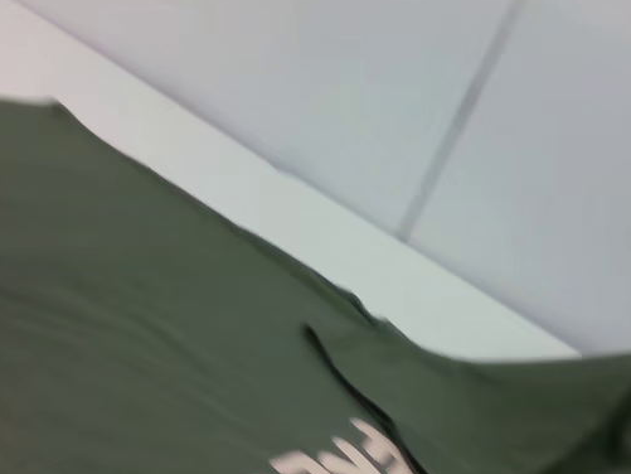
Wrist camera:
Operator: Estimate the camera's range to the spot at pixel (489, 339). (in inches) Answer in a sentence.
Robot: Along the camera's viewing axis, the spot at pixel (489, 339) is 29.4 in out.
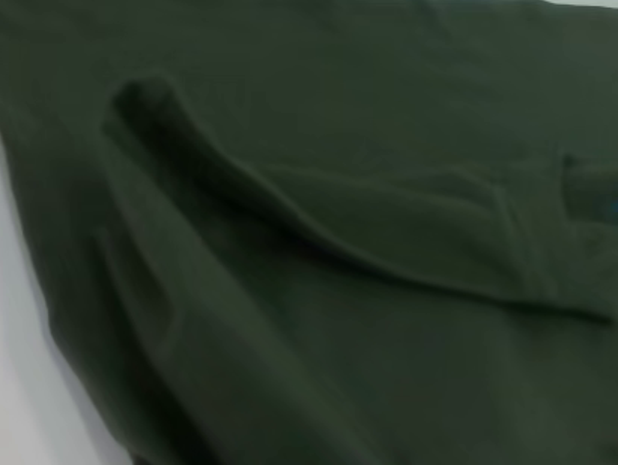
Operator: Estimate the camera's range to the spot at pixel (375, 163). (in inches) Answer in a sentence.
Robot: Along the camera's viewing axis, the spot at pixel (375, 163) is 15.4 in out.
